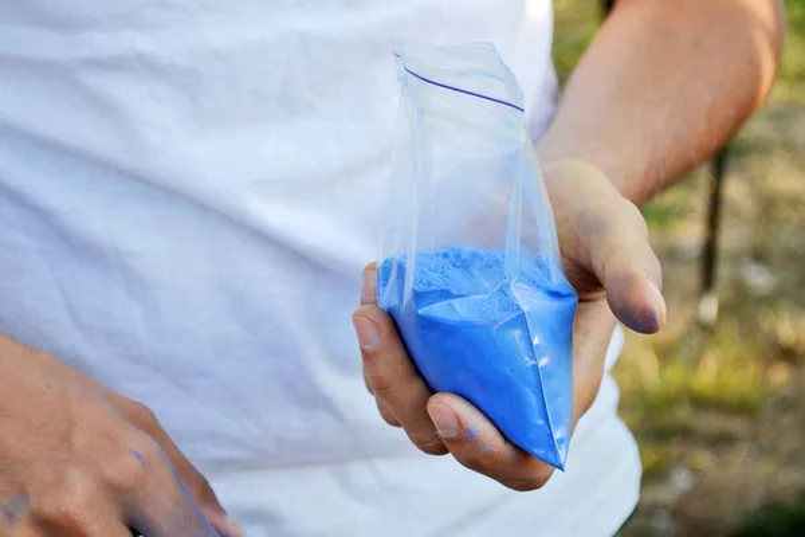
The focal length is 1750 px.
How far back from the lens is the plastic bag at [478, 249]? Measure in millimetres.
649 millimetres from the camera.

